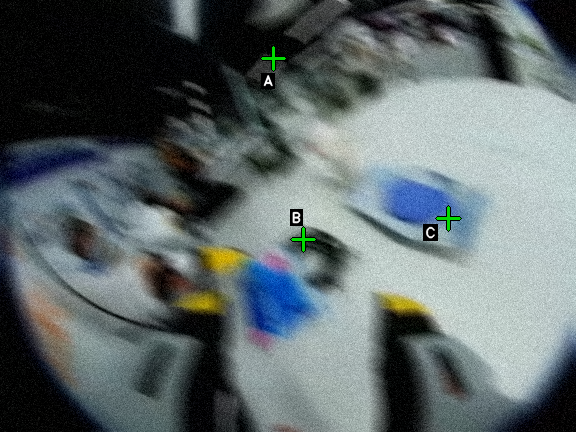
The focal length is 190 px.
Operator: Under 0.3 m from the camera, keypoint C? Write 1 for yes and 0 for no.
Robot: 1
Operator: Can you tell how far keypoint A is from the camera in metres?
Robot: The range from the camera to keypoint A is 3.3 m.
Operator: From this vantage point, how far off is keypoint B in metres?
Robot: The camera sees keypoint B at a depth of 0.3 m.
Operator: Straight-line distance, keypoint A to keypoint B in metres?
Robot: Measured in 3D, the distance from keypoint A to keypoint B is 4.7 m.
